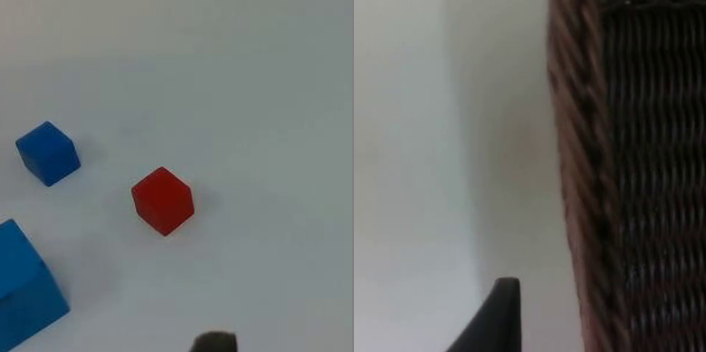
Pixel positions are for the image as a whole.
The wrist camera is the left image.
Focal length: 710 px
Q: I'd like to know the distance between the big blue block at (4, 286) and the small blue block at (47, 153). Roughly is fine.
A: roughly 5 in
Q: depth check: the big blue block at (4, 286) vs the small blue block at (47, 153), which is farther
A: the small blue block
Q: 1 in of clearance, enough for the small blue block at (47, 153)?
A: no
